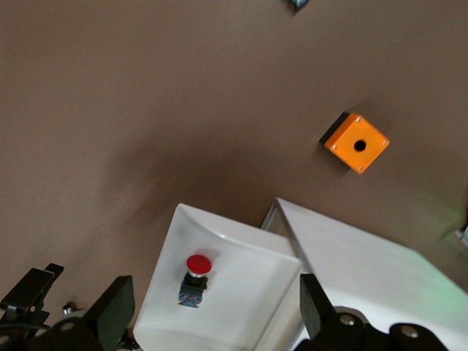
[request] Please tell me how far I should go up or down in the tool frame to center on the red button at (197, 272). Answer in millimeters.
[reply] 107 down
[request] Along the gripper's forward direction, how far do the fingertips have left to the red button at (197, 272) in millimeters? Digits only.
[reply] 236
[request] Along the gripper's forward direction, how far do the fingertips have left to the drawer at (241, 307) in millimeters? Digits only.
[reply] 279
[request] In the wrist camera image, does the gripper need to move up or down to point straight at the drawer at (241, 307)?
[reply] down
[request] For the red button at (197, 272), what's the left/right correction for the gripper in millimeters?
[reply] 42 left
